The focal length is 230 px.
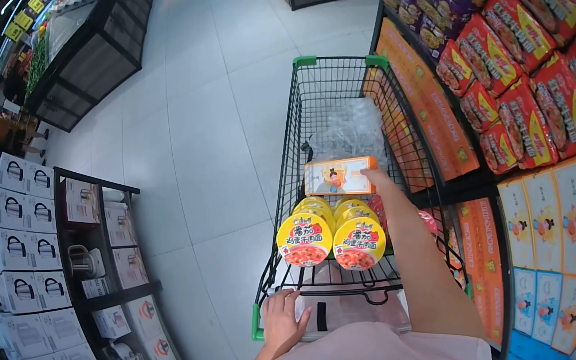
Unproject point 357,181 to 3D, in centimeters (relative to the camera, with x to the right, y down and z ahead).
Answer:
(22.2, 0.4, 69.4)

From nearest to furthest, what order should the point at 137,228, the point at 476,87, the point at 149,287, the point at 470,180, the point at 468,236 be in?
the point at 476,87, the point at 470,180, the point at 468,236, the point at 149,287, the point at 137,228

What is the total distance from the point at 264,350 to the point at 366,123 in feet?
2.955

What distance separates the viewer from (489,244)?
0.544 metres

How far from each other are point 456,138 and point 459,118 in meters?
0.080

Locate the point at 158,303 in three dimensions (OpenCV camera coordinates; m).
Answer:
(-0.981, 0.930, 1.301)

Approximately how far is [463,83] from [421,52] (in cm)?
24.7

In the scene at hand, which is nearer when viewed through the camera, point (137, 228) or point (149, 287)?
point (149, 287)

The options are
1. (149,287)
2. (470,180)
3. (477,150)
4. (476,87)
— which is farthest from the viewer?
(149,287)

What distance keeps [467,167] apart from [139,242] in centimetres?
213.3

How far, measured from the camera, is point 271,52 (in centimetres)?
167.3

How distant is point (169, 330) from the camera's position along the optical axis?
4.115ft

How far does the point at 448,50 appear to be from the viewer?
0.433m

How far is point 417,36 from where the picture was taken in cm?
55.9

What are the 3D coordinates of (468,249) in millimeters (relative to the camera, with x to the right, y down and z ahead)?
(755, 292, 680)

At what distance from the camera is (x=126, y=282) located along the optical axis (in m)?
1.058

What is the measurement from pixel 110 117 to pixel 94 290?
1.983m

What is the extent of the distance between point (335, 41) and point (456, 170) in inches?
56.63

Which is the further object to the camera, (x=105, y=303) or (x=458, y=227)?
(x=105, y=303)

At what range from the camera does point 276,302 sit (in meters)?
0.404

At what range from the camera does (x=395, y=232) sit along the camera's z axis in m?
0.403

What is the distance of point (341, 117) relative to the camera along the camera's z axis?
0.953m

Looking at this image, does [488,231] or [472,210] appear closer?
[488,231]
